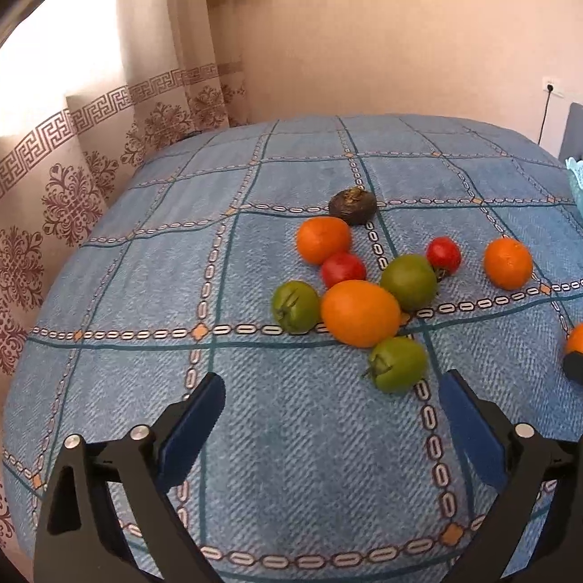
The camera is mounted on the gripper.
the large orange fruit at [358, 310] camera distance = 139 millimetres
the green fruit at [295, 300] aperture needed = 27 millimetres
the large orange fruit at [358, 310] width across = 43 millimetres
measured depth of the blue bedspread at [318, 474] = 109 millimetres
